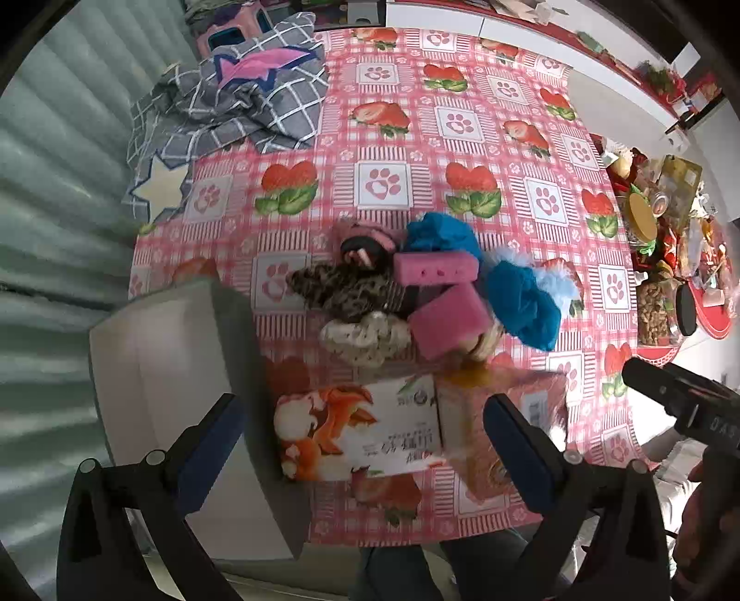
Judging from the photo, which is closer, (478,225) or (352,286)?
(352,286)

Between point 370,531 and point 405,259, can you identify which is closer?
point 405,259

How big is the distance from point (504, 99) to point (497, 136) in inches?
4.51

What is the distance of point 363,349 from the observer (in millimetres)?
287

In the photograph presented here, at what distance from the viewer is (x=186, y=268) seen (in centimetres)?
32.9

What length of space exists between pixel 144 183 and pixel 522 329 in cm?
54.6

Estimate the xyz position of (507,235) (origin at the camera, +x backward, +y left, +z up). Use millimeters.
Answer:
(-330, -190, 105)

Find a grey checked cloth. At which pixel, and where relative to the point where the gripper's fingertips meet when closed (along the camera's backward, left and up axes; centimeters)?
(241, 107), offset (-16.7, 17.3, 33.1)

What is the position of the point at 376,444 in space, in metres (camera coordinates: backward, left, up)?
(-0.239, -0.012, -0.117)

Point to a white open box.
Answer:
(185, 393)

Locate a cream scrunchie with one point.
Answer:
(366, 340)

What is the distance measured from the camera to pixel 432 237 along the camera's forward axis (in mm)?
259

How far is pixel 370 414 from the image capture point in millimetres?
243

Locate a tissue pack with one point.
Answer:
[361,430]

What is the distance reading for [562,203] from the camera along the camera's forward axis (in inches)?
13.17

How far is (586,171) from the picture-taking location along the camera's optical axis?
33.8 cm

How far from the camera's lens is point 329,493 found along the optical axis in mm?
296

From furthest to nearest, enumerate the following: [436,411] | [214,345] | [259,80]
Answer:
1. [259,80]
2. [436,411]
3. [214,345]

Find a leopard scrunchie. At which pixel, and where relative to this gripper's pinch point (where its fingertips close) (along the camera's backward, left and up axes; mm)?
(342, 289), offset (-126, 18, 58)

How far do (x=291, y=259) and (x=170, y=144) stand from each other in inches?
10.66

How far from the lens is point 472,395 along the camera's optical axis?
16.7 cm

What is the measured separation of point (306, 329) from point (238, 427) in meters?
0.222
